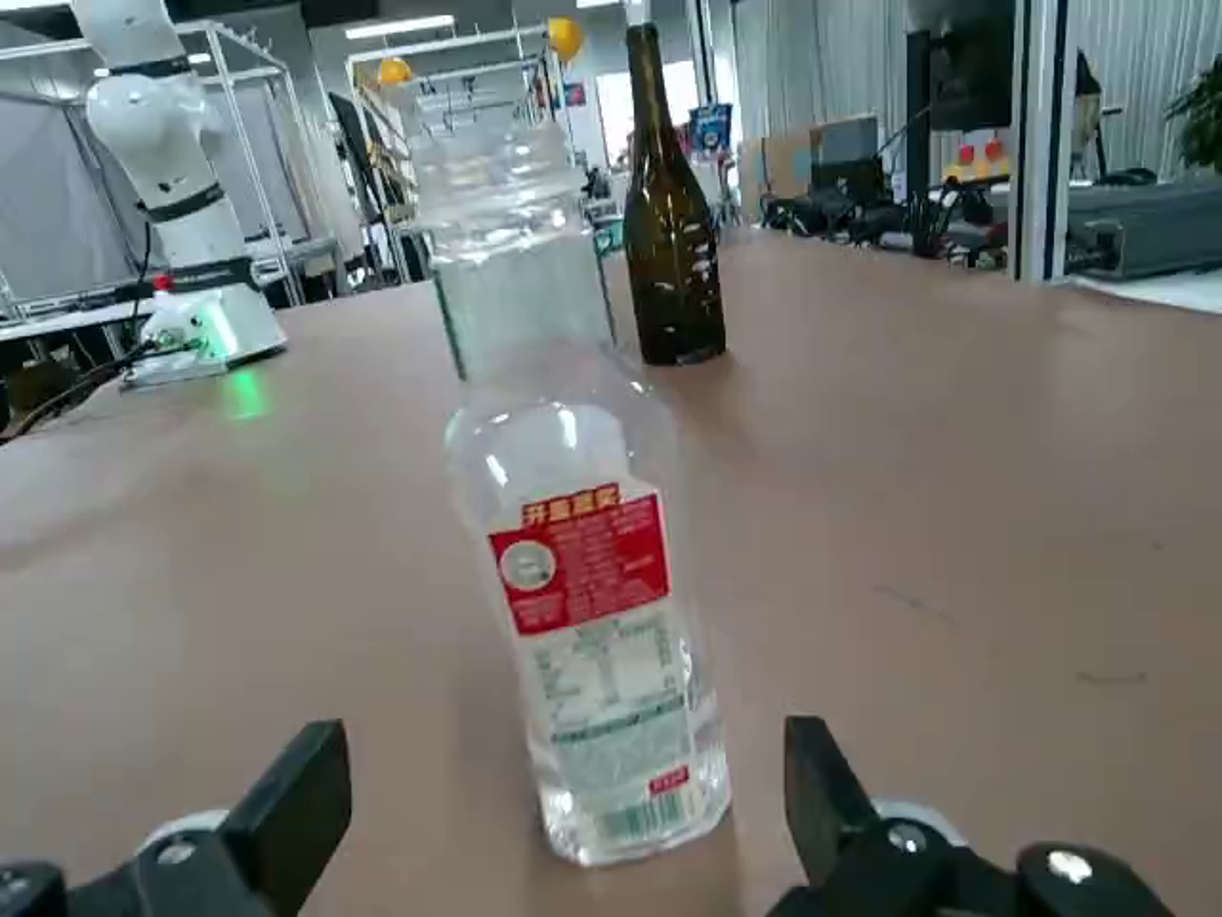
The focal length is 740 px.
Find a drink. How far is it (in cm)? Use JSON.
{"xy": [669, 220], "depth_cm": 67.1}
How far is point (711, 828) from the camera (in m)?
0.223
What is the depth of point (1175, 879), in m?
0.186
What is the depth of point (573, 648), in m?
0.189
